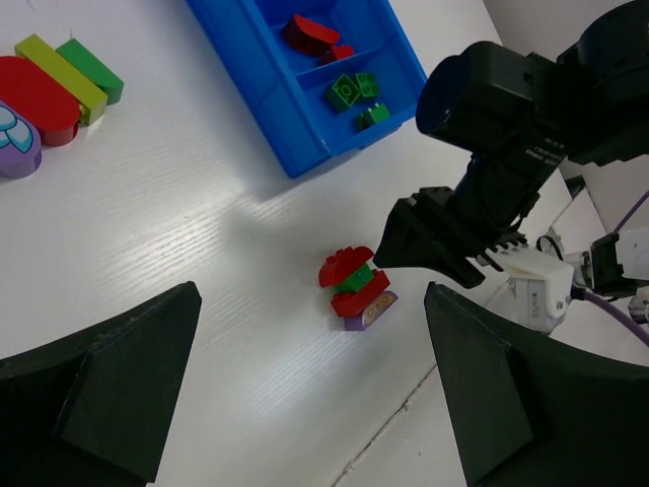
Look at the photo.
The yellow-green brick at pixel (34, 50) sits 30.6 centimetres from the gripper's fingertips.
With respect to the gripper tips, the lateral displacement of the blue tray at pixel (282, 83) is 3.3 centimetres to the left.
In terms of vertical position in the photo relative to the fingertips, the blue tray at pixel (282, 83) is further up.
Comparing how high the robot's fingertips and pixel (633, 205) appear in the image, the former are lower.
